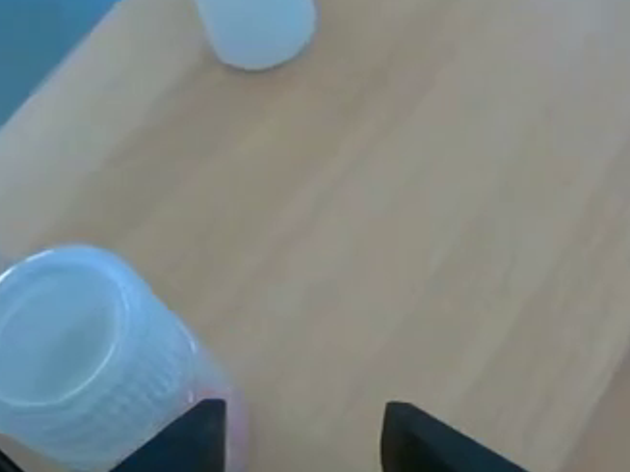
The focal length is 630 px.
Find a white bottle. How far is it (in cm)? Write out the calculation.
Pixel: (255, 2)
Endpoints: (203, 21), (315, 21)
Size in the image = 315 - 203 = 112 px
Real size ≈ 3.4 cm
Distance from the camera = focal length × real size / size in the image = 630 × 3.4 / 112 = 19.1 cm
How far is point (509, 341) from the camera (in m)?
0.138
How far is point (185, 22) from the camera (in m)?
0.209
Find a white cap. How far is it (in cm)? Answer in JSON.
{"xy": [76, 349], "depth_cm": 9.7}
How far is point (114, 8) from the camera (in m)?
0.220
